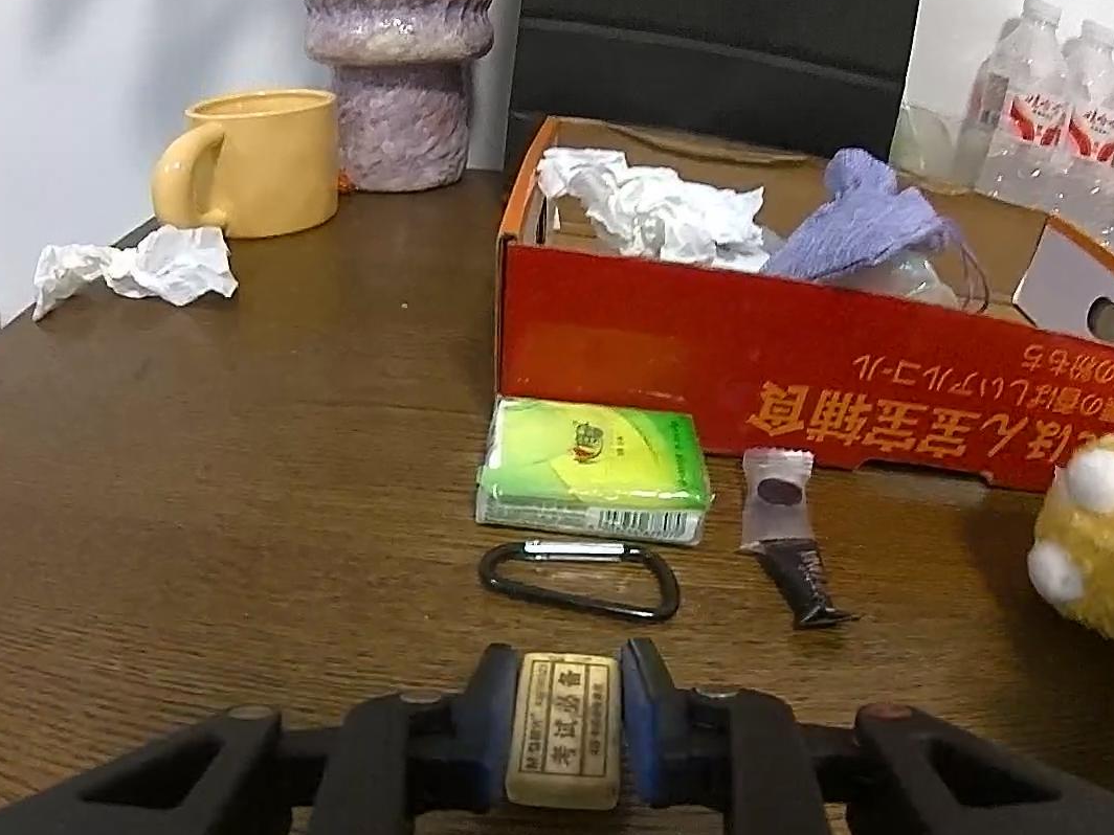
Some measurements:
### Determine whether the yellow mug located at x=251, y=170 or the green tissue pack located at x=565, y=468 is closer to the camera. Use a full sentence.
Of the two, the yellow mug located at x=251, y=170 and the green tissue pack located at x=565, y=468, the one nearest the camera is the green tissue pack.

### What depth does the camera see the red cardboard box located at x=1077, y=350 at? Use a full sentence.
The red cardboard box located at x=1077, y=350 has a depth from the camera of 23.5 cm.

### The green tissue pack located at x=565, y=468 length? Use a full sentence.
The estimated length of the green tissue pack located at x=565, y=468 is 6.6 cm.

